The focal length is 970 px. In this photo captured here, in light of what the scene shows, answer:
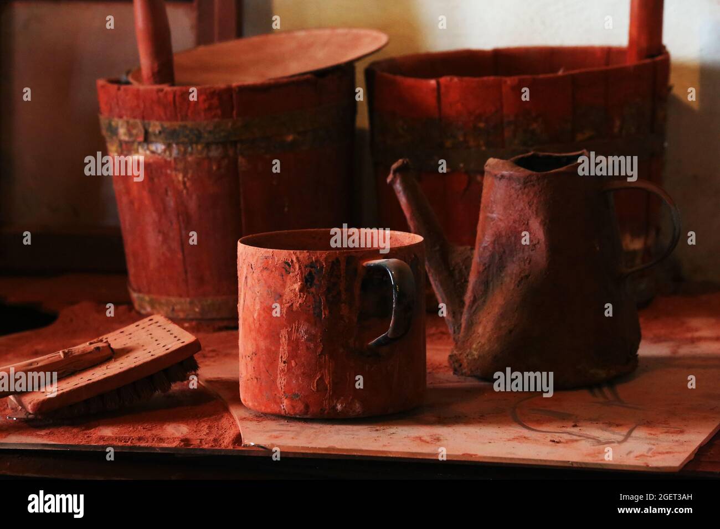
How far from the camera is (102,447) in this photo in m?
1.53

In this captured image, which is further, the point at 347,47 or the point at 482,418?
the point at 347,47

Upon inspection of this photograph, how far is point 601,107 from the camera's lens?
2.21 m

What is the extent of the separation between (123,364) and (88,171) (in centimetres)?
145

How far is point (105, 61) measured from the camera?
9.54 ft

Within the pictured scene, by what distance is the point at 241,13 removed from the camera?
9.26ft

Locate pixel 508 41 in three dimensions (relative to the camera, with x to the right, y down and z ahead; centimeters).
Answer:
(42, -63, 273)

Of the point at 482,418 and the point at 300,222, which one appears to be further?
the point at 300,222

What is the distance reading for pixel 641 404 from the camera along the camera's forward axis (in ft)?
5.51

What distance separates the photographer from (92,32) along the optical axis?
2.90 m

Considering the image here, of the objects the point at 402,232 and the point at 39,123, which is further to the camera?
the point at 39,123

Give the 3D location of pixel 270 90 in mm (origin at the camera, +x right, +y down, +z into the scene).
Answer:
(-205, -399, 2217)

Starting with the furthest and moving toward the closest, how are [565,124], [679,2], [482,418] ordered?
[679,2] → [565,124] → [482,418]

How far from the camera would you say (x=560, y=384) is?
5.78 feet

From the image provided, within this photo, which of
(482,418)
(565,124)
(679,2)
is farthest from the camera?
(679,2)

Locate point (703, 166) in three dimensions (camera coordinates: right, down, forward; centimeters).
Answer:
(94, -27, 265)

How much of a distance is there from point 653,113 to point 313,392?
121 cm

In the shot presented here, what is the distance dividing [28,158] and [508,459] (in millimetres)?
2117

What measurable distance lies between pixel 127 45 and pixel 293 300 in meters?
1.63

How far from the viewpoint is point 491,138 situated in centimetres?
224

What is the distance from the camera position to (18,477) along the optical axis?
152 centimetres

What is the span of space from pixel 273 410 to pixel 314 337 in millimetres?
155

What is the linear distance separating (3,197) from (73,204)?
0.23 m
